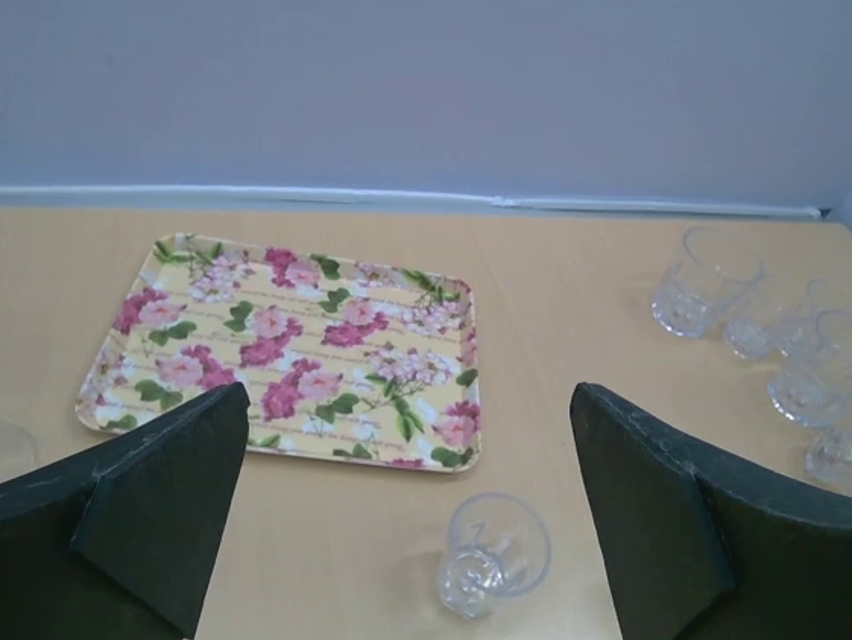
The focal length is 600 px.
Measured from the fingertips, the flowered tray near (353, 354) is 36.3 centimeters away.
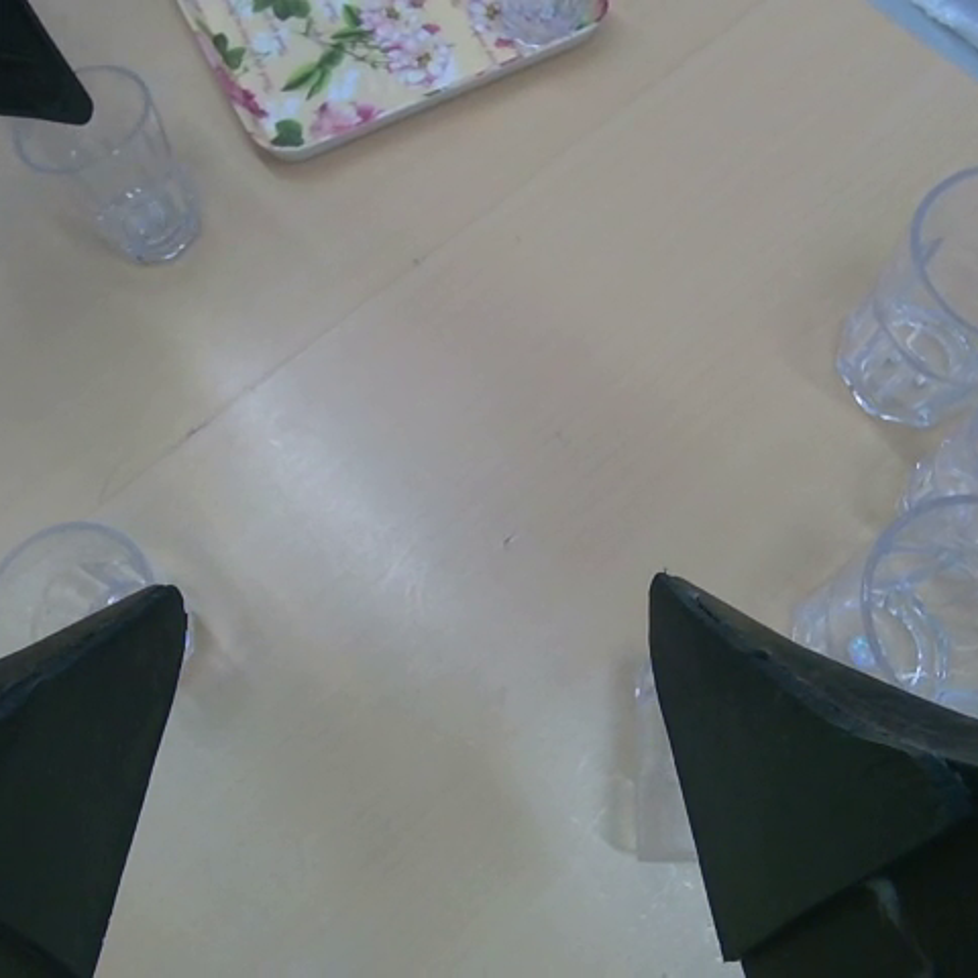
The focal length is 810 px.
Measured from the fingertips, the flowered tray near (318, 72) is 39.5 centimeters away.
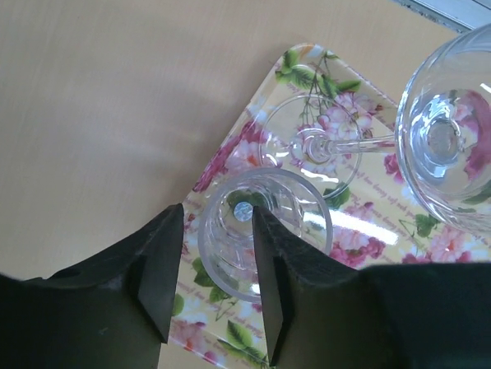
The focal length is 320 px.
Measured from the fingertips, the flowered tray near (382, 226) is 14.7 centimeters away.
